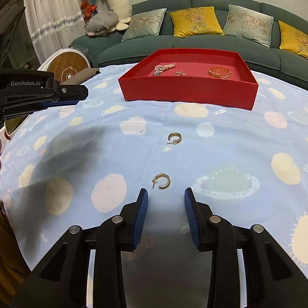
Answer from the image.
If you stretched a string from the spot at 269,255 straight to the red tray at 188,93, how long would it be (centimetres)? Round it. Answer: 23 centimetres
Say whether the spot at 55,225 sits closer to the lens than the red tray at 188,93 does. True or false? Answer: True
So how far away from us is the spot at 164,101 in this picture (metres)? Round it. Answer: 0.25 metres
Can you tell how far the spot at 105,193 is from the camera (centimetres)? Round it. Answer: 15 centimetres
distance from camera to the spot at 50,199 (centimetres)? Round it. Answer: 16 centimetres
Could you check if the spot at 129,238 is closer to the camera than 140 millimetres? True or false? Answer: True
